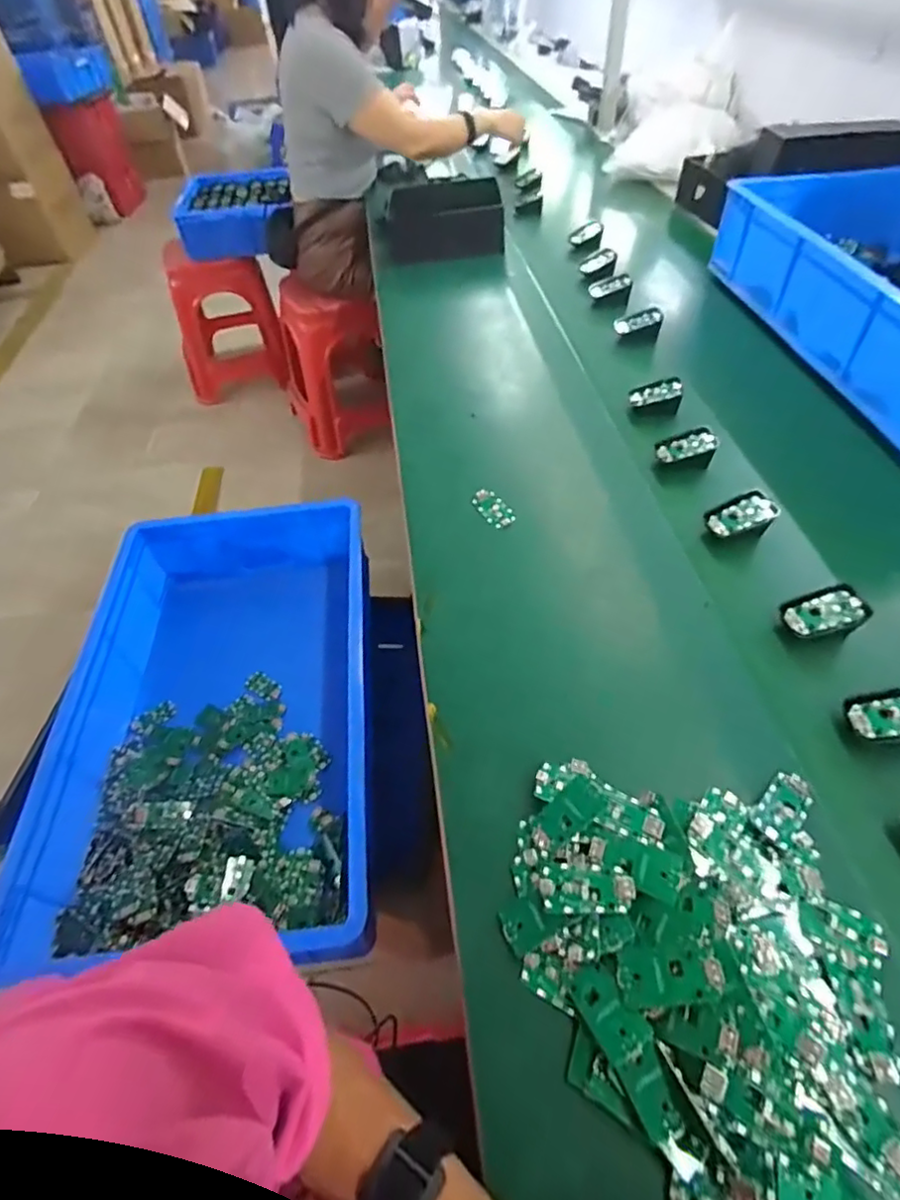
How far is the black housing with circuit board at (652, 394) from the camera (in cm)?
80.5
